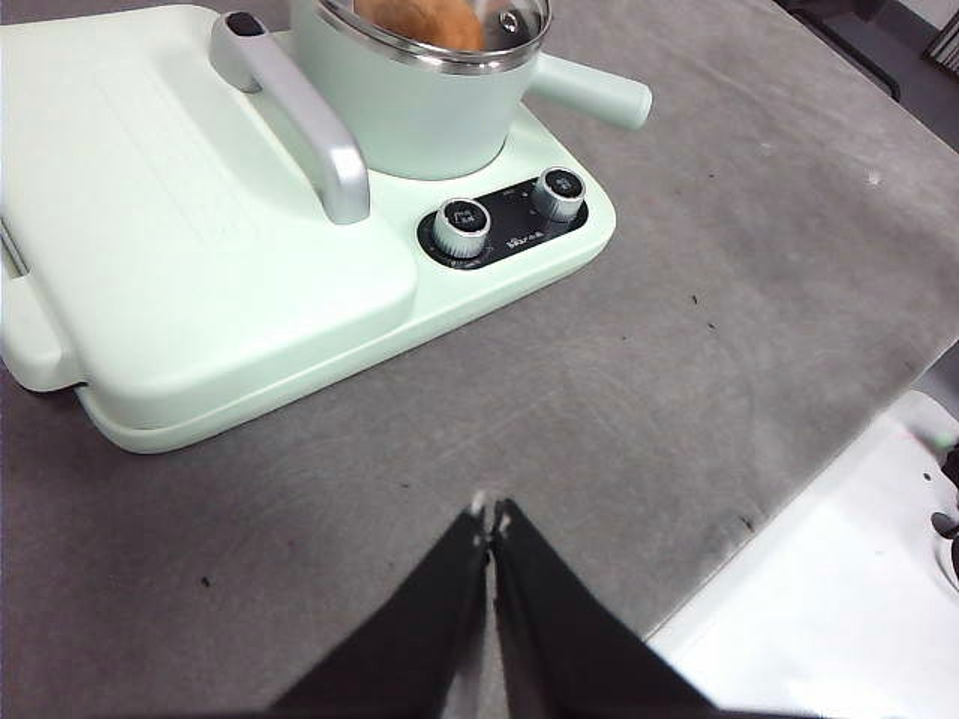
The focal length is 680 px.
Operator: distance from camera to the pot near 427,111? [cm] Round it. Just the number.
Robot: 39
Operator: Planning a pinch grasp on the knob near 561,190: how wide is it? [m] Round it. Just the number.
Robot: 0.03
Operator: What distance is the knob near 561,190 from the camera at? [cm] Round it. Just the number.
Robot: 45
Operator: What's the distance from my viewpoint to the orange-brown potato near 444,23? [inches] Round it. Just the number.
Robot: 16
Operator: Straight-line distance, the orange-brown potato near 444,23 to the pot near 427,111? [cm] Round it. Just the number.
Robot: 6
